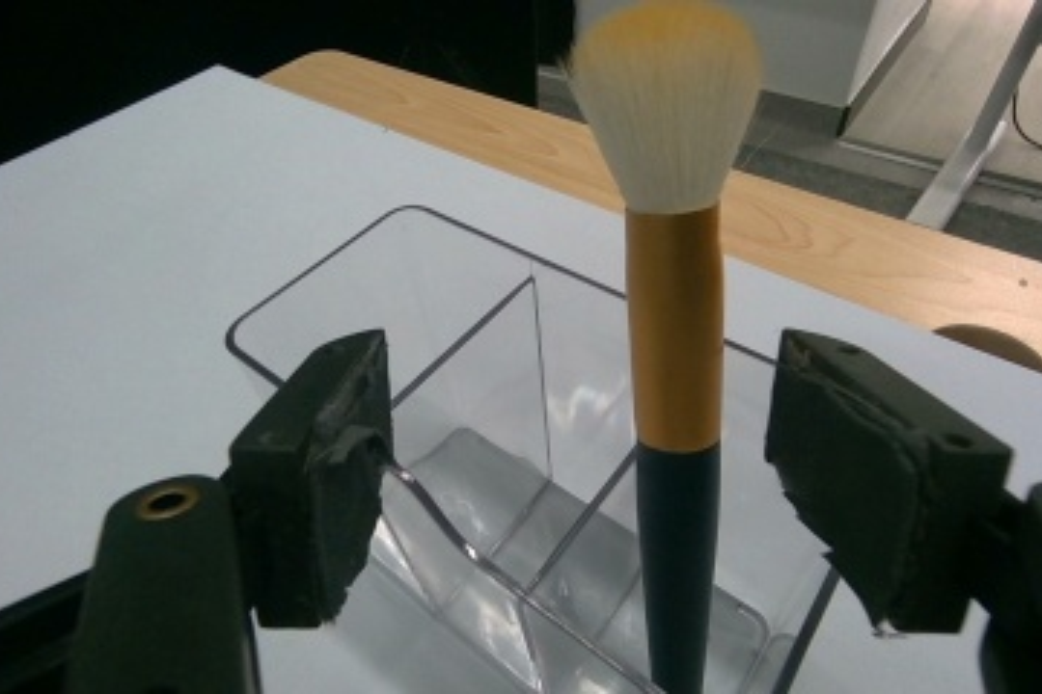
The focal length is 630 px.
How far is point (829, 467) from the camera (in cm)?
8.4
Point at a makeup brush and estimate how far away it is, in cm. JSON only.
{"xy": [661, 67], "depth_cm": 9.0}
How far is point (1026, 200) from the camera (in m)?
1.322
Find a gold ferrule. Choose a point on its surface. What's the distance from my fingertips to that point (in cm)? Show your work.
Where the fingertips would meet: pixel (572, 383), depth ~ 11.2 cm
Gold ferrule: pixel (675, 261), depth ~ 10.5 cm
Forward = object depth - fingertip depth = 10.5 - 11.2 = -0.7 cm
Right of the fingertips ~ 1.7 cm
Down from the fingertips ~ -2.1 cm
Distance = sqrt(forward**2 + right**2 + down**2) = sqrt((-0.7)**2 + 1.7**2 + (-2.1)**2) = 2.8 cm
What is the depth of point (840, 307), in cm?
26.5
